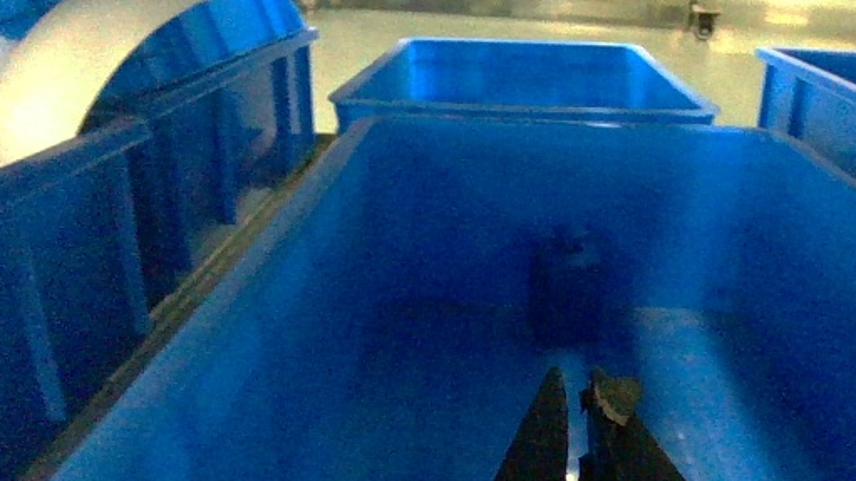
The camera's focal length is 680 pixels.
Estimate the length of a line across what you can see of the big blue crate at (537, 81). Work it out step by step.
Real size ≈ 33.4 cm
Endpoints: (342, 86), (673, 78)
Size in the image = √((673 - 342)² + (86 - 78)²) = 331 px
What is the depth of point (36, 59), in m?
0.439
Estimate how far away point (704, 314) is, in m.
0.551
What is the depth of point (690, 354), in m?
0.506
